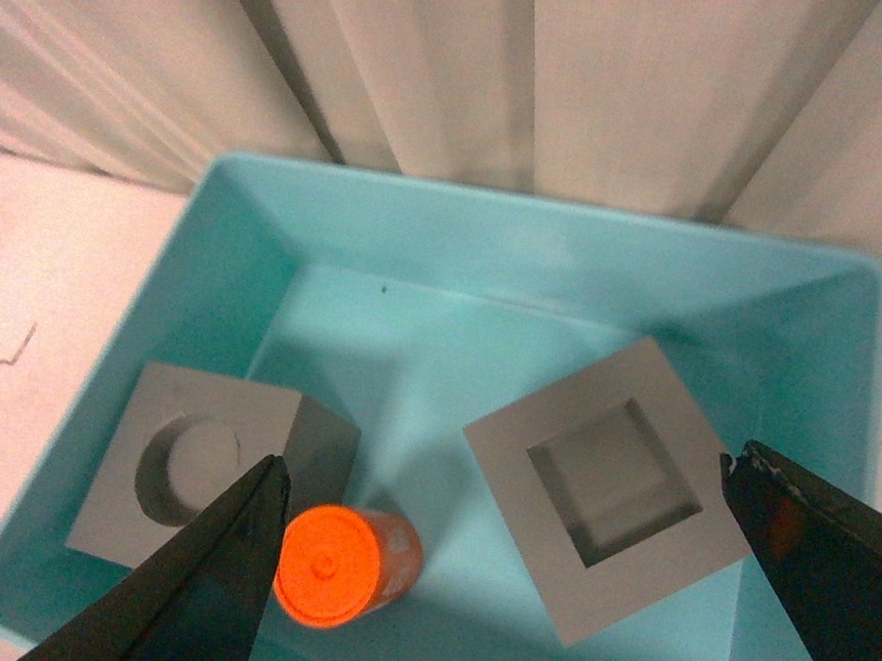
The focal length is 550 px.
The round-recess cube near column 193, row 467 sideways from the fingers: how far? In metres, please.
left: 0.128
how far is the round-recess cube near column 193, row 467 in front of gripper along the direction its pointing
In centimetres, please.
12.0
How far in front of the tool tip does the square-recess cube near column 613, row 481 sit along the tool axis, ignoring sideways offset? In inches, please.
3.3
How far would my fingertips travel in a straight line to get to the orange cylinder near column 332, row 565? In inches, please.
5.6
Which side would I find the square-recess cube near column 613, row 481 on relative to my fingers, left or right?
right
